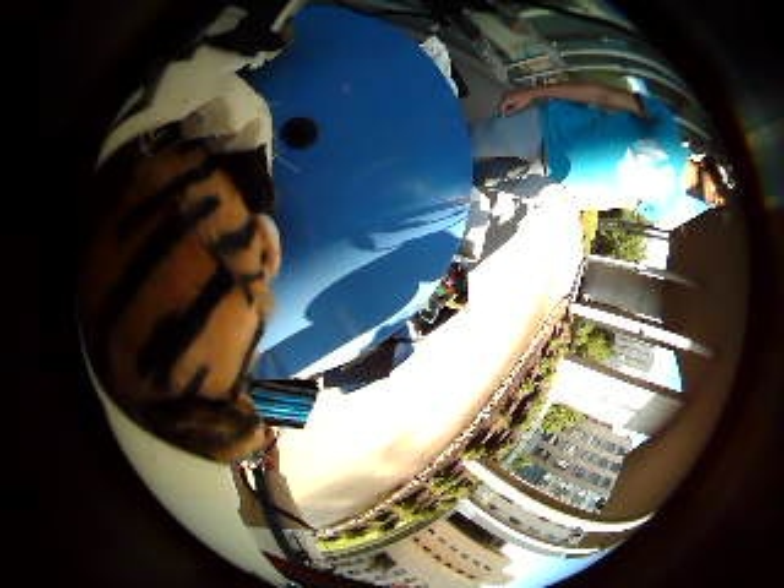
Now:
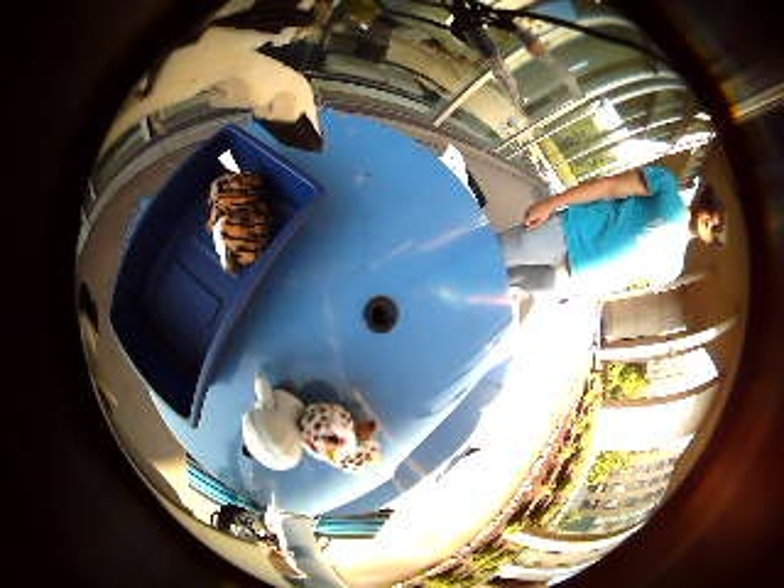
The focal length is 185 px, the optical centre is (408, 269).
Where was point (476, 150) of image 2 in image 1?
[477, 61]
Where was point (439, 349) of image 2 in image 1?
[365, 183]
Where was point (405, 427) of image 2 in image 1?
[317, 262]
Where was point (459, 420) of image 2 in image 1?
[389, 279]
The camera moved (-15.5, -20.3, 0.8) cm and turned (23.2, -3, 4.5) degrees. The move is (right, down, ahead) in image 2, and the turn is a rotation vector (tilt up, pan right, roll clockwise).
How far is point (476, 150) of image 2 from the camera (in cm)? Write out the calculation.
Match in image 1: (477, 61)
Lens distortion: too large to triangulate
Depth by eye ≈ 191.6 cm
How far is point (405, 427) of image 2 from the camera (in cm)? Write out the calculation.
Match in image 1: (317, 262)
Lens distortion: too large to triangulate
Depth by eye ≈ 32.5 cm
